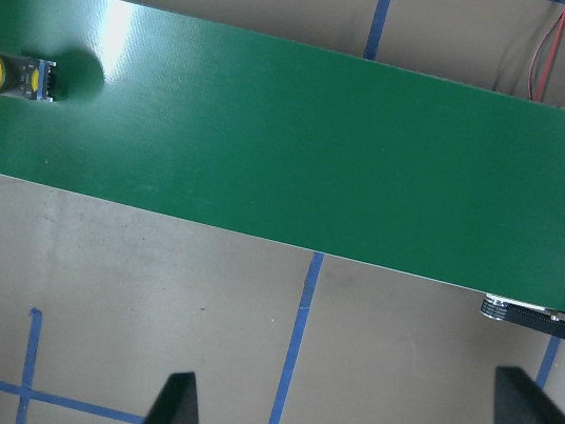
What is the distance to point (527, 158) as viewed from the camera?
0.356m

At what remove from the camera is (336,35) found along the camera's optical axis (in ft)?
1.372

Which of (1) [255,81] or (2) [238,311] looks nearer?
(1) [255,81]

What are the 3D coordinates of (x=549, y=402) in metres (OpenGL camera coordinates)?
(0.067, -0.048, -0.120)

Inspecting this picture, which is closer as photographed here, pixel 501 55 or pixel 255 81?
pixel 255 81

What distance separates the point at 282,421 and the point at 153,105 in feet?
1.065

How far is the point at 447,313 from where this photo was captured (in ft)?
1.496

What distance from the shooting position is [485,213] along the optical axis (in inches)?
14.38

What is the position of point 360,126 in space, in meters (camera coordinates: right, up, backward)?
(0.058, 0.063, -0.361)

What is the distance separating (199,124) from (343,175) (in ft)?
0.376

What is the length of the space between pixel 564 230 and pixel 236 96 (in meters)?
0.269

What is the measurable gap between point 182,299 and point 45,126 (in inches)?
7.65

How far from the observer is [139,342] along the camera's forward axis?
483 mm

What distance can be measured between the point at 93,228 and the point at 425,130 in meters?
0.311

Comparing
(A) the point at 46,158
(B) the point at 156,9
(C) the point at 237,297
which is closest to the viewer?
(B) the point at 156,9

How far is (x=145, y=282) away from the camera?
1.548 feet

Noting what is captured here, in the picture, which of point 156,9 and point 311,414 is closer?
point 156,9

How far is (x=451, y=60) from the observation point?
415 mm

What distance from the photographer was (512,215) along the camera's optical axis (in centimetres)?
36.4

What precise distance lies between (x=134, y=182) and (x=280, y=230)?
4.64 inches

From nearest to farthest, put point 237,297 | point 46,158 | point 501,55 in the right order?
point 46,158 < point 501,55 < point 237,297

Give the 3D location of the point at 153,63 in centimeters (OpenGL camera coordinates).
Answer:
(-9.5, 11.0, -36.4)

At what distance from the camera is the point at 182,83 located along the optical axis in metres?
0.365
